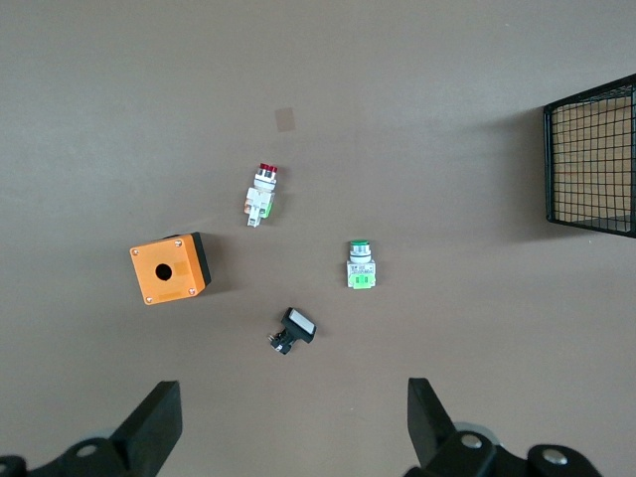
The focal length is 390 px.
Q: How far does the hand need to go straight ahead to be even with the orange box located at (x=171, y=265)?
A. 708 mm
B. 322 mm
C. 477 mm
A: B
Q: Should the hand be moved left or right to match up with the orange box located at (x=171, y=265)?
A. left
B. right
A: A
